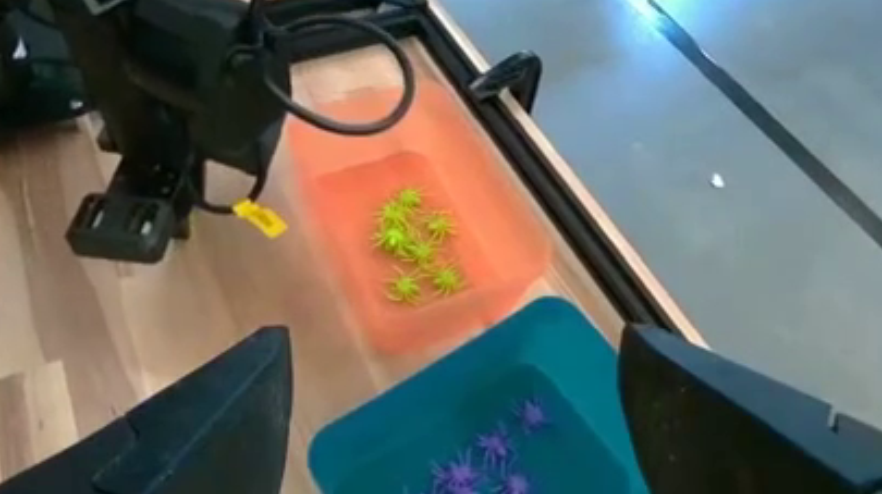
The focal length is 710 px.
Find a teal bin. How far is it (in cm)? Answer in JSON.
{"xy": [543, 360], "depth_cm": 46.5}
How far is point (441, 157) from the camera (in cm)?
58.1
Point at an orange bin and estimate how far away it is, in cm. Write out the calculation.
Pixel: (436, 157)
Edges: (327, 254), (503, 168)
Size in pixels = sqrt((503 - 327)^2 + (254 - 168)^2) = 196 px
Actual size: about 14.8 cm
Distance from the camera = focal length * actual size / size in pixels = 710 * 14.8 / 196 = 53.6 cm
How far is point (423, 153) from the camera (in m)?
0.58
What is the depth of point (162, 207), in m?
0.41
